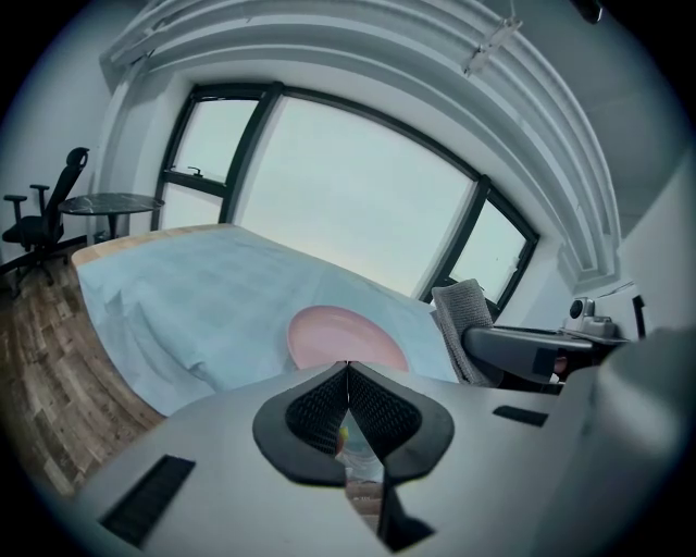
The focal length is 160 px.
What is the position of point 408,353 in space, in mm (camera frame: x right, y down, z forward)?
(156, 197, 399)

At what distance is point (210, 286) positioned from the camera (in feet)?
0.954

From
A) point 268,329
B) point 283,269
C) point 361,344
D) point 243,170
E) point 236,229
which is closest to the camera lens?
point 268,329

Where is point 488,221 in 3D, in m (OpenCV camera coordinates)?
(1.140, -0.472, 1.066)

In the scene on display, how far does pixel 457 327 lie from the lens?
0.130 meters

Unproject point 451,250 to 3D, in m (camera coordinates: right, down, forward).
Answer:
(0.754, -0.208, 1.087)

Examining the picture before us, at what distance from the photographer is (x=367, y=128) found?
2.947 feet

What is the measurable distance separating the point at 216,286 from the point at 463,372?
43.4 centimetres

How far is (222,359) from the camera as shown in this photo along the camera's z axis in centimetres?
18.2

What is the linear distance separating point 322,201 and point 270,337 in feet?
3.350

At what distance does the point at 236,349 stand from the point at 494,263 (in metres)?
1.785

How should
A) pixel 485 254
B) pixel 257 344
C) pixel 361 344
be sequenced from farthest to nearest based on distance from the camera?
pixel 485 254 > pixel 361 344 > pixel 257 344

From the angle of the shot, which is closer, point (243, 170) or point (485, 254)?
point (243, 170)

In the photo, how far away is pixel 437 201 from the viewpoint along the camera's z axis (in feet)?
3.460

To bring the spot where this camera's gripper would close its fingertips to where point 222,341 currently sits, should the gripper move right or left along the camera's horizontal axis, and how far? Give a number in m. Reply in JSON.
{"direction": "left", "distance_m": 0.199}

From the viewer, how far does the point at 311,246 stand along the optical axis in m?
1.157

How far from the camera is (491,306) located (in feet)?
4.182

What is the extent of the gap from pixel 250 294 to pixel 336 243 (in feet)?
2.859

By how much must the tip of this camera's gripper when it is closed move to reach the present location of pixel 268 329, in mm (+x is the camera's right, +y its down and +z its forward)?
(-156, 38, 165)

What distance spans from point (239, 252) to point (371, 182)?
0.931 meters

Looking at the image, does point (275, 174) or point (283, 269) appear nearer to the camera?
point (283, 269)

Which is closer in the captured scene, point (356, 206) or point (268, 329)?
point (268, 329)

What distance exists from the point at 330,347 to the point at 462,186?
1.423 metres

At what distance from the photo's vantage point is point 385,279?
1239 mm

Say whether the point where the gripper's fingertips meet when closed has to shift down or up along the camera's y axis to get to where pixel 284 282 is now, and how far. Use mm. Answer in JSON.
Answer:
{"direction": "up", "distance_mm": 43}

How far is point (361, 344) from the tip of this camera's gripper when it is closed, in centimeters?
27.3

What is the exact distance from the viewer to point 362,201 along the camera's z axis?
3.478 feet
